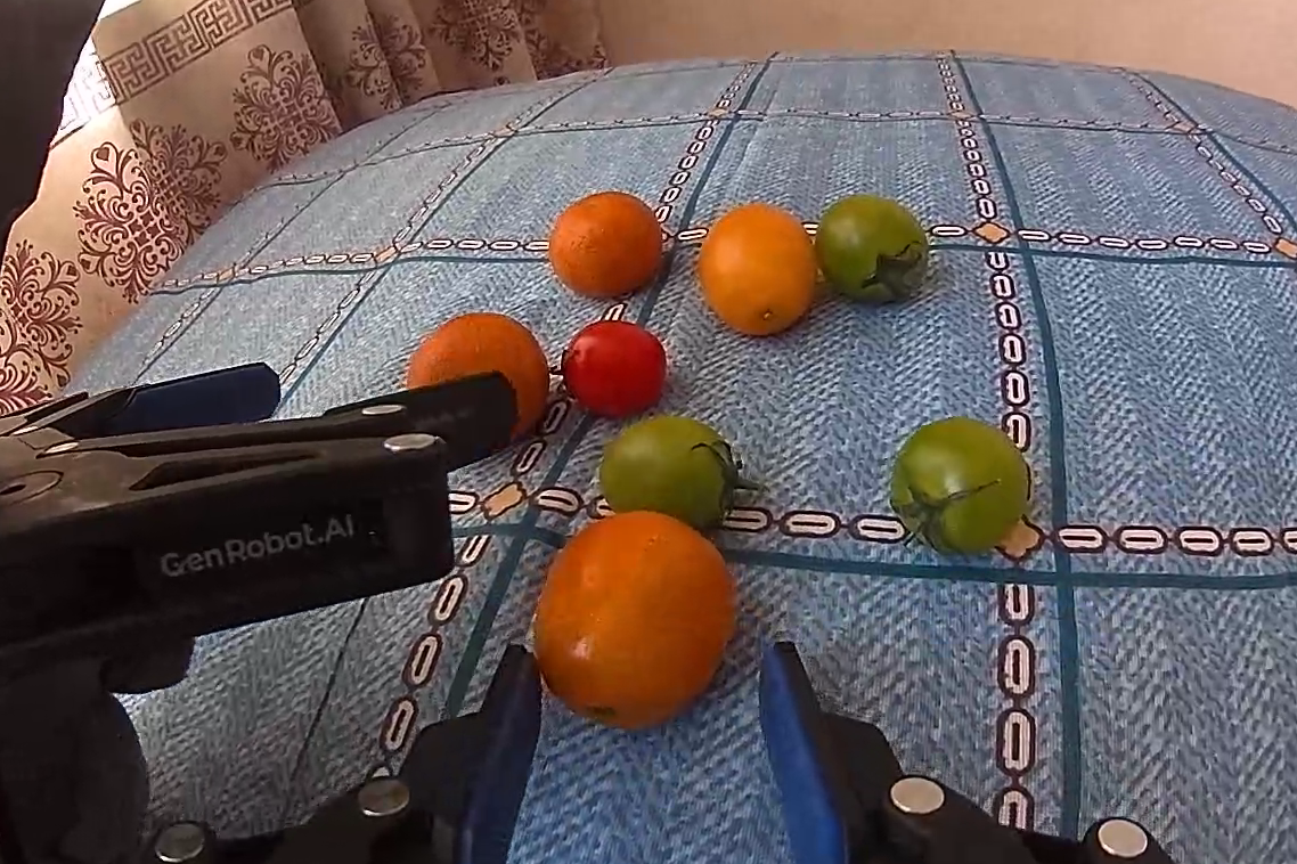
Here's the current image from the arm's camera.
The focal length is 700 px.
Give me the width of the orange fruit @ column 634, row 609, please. 3.5 centimeters
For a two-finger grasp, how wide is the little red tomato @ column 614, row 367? 2.7 centimeters
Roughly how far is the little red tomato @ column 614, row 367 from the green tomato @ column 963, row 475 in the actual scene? 9.2 centimeters
